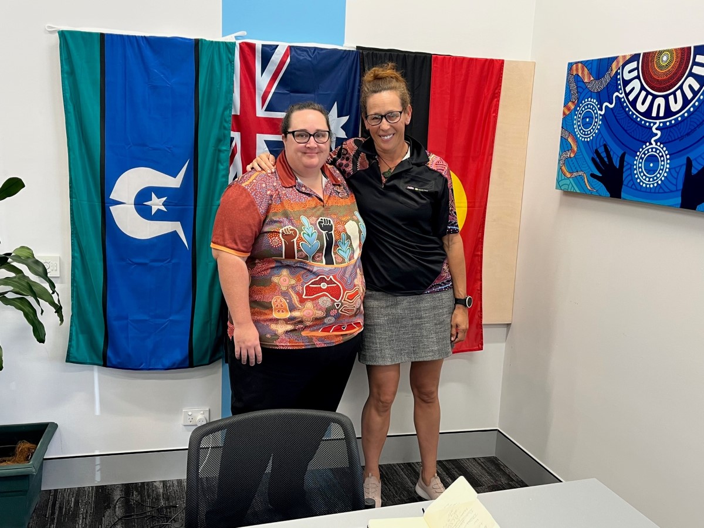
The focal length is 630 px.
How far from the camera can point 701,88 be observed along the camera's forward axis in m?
1.94

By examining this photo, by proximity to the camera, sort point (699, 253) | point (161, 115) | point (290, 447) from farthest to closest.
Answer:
point (161, 115), point (699, 253), point (290, 447)

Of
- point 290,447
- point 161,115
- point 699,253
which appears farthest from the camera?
point 161,115

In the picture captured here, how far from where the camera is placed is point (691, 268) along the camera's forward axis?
206 centimetres

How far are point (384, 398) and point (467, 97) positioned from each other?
1349 mm

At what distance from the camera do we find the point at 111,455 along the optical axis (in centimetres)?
274

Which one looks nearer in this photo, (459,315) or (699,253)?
(699,253)

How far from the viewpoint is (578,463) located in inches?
104

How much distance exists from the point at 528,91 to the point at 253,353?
1759 mm

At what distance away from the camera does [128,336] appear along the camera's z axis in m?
2.60

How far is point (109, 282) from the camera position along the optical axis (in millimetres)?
2547

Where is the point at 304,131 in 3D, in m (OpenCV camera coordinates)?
(-0.16, -0.43, 2.08)

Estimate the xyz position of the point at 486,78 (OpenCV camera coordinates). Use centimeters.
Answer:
(59, -82, 280)

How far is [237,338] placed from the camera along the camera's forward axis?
2.09m

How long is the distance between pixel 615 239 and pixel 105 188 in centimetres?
197

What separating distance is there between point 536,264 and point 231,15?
170 centimetres

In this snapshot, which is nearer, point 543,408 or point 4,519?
point 4,519

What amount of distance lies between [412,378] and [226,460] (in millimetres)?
1384

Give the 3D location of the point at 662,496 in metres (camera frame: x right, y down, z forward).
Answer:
(1.07, 0.80, 2.19)

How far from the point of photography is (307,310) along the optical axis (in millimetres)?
2115

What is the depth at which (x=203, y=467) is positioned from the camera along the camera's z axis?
1.44 m

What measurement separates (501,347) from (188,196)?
5.51ft
